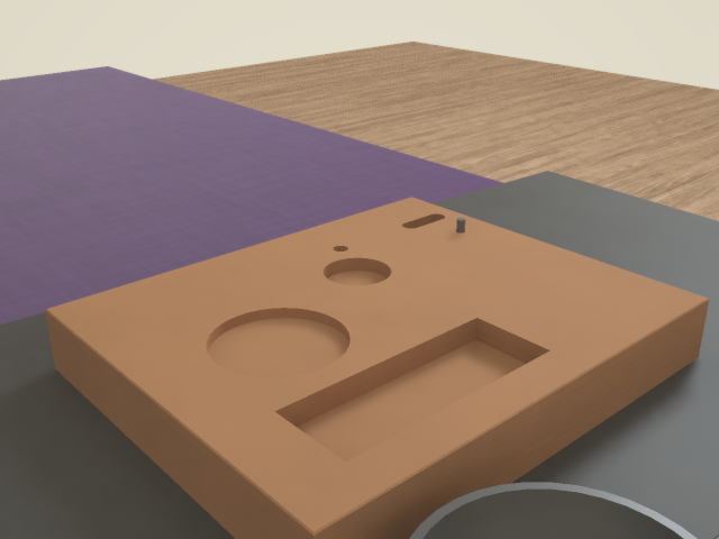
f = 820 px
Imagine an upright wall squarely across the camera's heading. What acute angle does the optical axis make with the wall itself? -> Approx. 66 degrees.
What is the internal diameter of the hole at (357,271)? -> Approx. 2.9 cm.
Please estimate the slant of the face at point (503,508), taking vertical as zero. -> Approx. 27 degrees.
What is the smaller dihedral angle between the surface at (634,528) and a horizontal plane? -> Approx. 62 degrees.
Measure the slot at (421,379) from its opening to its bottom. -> Approx. 1.0 cm.
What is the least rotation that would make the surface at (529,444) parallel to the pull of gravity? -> Approx. 0 degrees.
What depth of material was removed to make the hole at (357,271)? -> Approx. 0.6 cm.
